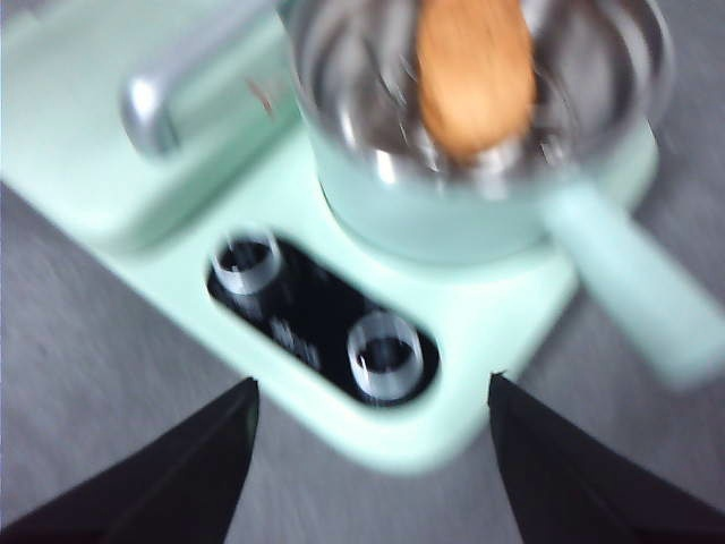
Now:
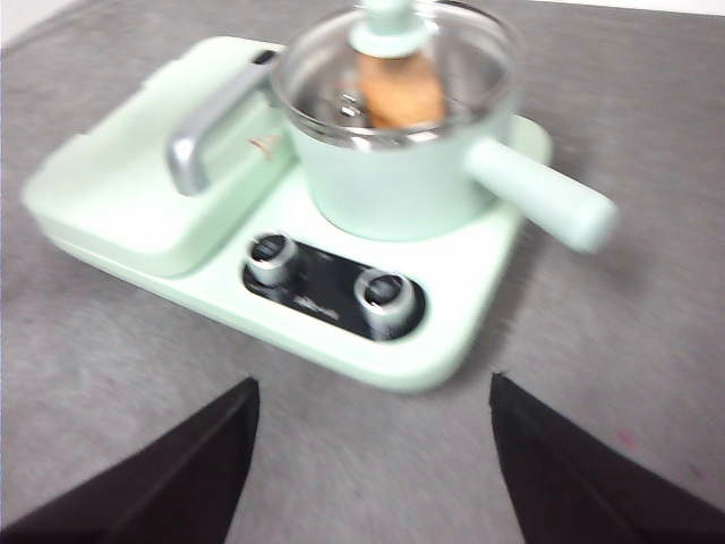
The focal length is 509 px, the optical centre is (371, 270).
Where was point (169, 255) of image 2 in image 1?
[111, 240]
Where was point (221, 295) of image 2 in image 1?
[178, 297]
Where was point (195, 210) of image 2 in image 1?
[154, 181]
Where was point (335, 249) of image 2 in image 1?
[335, 266]
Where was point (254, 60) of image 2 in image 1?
out of view
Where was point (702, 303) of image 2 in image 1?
out of view
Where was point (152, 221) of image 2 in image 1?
[92, 187]
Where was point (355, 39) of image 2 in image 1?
out of view
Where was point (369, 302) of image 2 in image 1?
[363, 372]
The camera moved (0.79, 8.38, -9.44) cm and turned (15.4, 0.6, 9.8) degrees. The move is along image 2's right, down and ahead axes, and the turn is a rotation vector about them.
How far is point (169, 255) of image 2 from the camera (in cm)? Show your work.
Match in image 1: (111, 240)
Lens distortion: small
With the camera's turn undone = (111, 240) rotated by (-15.4, -0.6, -9.8) degrees = (106, 426)
Shift in y = 426 - 255 = 171 px
Pixels from centre = 426 - 270 = 156 px
Depth = (focal length * move down - pixels from centre * move ahead) / shift = (509 * 8.38 - 156 * (-9.44)) / 171 = (4265.42 - (-1472.64)) / 171 = 5738.06 / 171 = 33.6 cm
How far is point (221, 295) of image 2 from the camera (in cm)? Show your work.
Match in image 1: (178, 297)
Lens distortion: small
With the camera's turn undone = (178, 297) rotated by (-15.4, -0.6, -9.8) degrees = (180, 476)
Shift in y = 476 - 295 = 181 px
Pixels from centre = 476 - 270 = 206 px
Depth = (focal length * move down - pixels from centre * move ahead) / shift = (509 * 8.38 - 206 * (-9.44)) / 181 = (4265.42 - (-1944.64)) / 181 = 6210.06 / 181 = 34.3 cm
